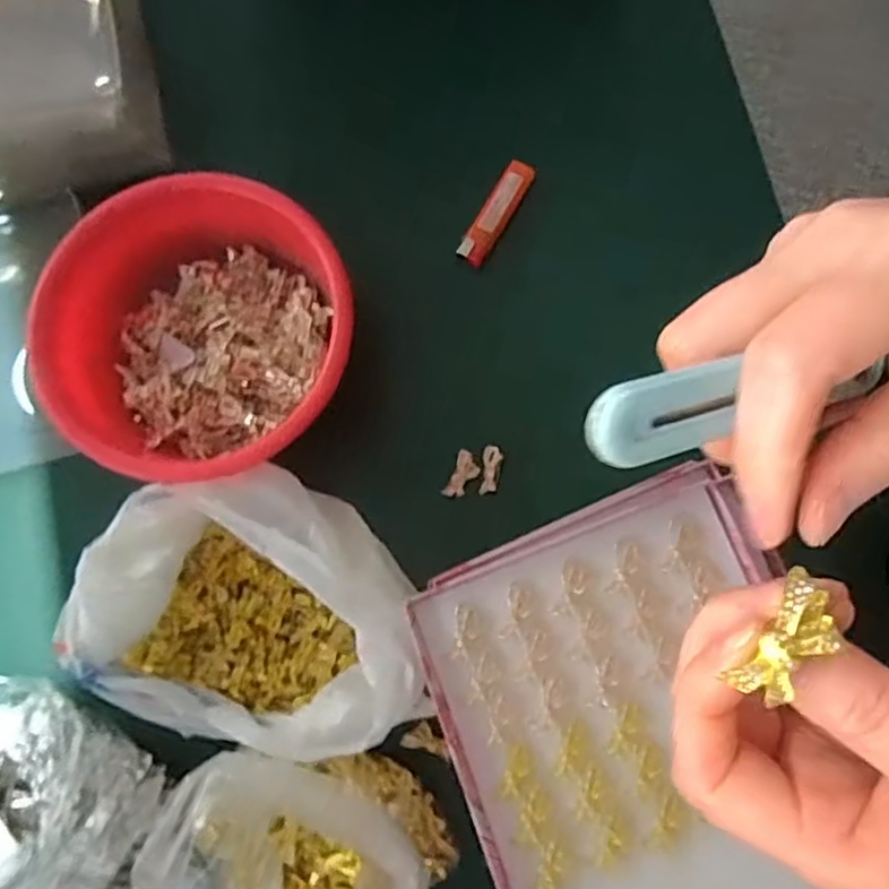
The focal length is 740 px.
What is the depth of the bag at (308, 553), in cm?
45.2
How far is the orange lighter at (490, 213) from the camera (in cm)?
52.8
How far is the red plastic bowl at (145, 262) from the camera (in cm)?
47.9
